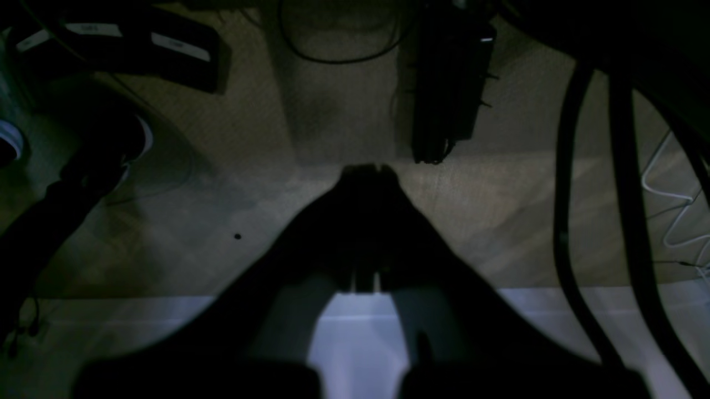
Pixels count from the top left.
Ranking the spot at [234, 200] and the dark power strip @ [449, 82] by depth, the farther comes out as the spot at [234, 200].
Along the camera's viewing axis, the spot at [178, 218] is 34.3in out.
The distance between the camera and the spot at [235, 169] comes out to 29.0in.
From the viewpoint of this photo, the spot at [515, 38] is 21.1in away.
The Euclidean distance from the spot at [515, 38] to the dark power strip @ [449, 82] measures 5.8in.
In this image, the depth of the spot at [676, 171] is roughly 32.2in.
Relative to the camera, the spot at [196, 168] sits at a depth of 28.9in.
